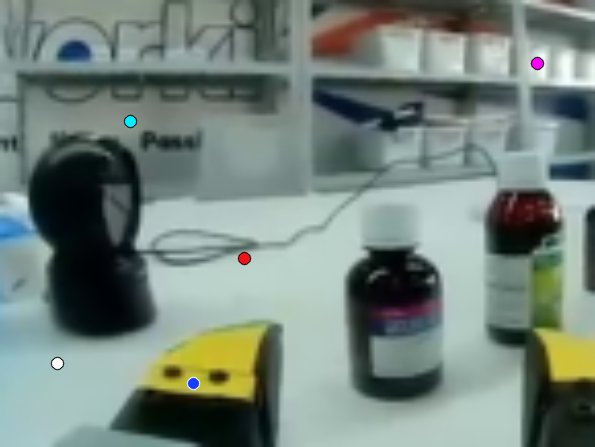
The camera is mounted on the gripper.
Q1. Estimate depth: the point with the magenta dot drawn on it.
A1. 253.2 cm

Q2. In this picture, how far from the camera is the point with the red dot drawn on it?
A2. 53.0 cm

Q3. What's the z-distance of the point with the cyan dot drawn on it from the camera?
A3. 238.4 cm

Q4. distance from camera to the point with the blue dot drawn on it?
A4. 9.9 cm

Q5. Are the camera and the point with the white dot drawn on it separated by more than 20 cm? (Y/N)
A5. Y

